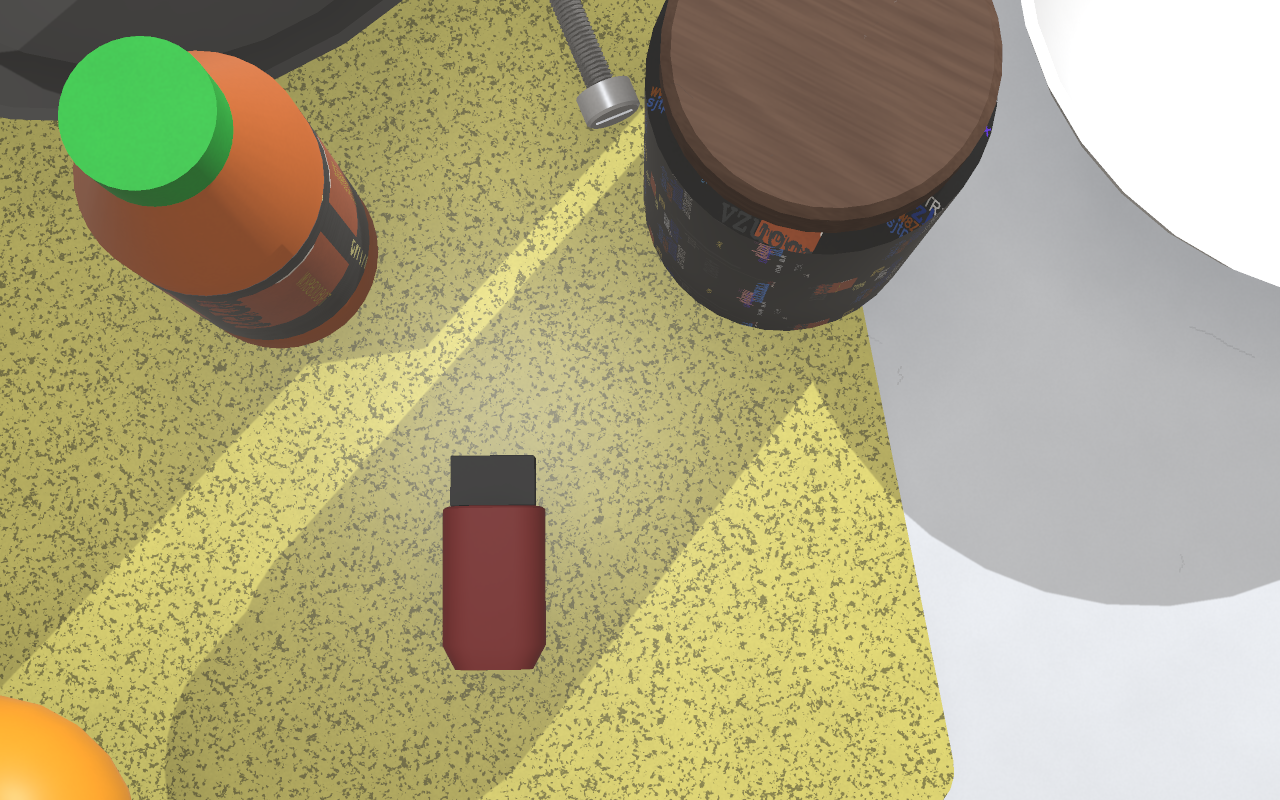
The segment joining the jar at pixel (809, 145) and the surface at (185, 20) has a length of 21 cm.
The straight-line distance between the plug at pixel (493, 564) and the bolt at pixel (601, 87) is 13 cm.
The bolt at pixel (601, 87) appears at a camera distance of 44 cm.
